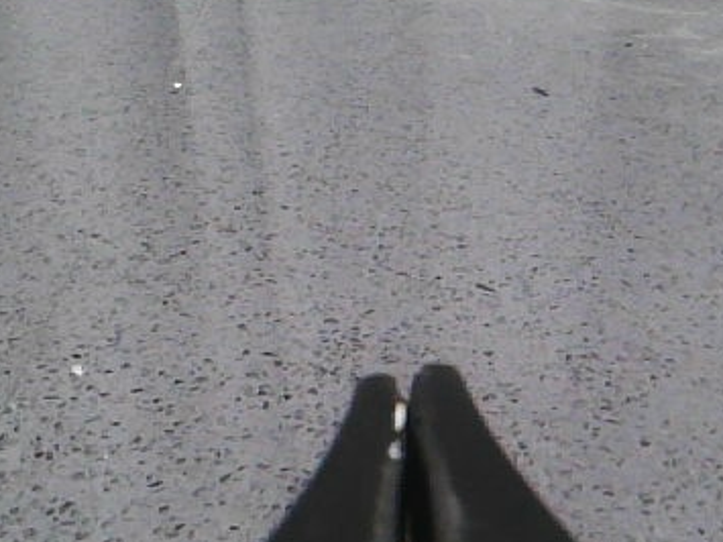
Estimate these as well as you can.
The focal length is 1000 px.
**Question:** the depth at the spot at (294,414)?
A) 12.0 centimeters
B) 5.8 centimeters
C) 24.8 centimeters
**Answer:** C)

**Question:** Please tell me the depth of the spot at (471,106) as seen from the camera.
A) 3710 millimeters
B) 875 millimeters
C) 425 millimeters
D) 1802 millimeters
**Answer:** C)

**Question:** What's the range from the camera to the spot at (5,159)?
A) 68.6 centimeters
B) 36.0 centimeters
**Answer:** B)

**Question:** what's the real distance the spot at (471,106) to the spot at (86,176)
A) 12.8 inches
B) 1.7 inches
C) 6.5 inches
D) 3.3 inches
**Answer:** C)

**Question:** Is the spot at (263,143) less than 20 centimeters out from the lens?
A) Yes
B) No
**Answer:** B)

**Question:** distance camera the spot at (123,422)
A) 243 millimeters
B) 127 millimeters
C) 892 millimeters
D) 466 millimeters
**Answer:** A)

